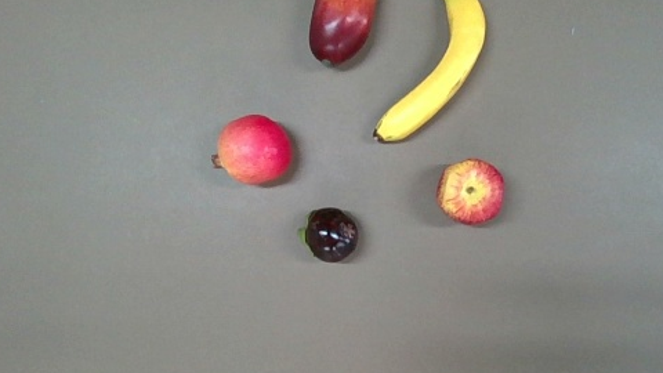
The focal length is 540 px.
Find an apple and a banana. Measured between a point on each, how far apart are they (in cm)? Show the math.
Apple: pixel (471, 191), depth ≈ 55.6 cm
Banana: pixel (455, 67), depth ≈ 57.0 cm
Difference across the image ≈ 13.5 cm
Depth difference = 57.0 - 55.6 = 1.4 cm
Straight-line distance = √(difference across the image² + depth difference²) = √(13.5² + 1.4²) = 13.6 cm
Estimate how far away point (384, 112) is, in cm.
61.8
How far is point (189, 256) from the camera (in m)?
0.649
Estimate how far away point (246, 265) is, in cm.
64.5
